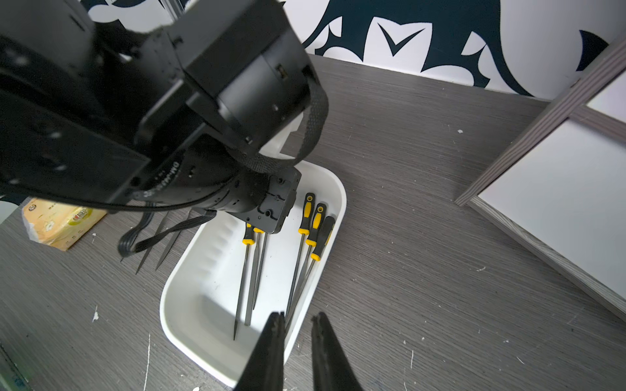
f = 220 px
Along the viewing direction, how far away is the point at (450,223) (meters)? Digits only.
0.304
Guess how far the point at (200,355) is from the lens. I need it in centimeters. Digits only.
22.5
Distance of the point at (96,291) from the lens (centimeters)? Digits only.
34.4
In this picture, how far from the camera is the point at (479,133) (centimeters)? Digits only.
35.9
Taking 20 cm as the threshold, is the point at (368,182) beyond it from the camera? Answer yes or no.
Yes
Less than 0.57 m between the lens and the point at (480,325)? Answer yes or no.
Yes
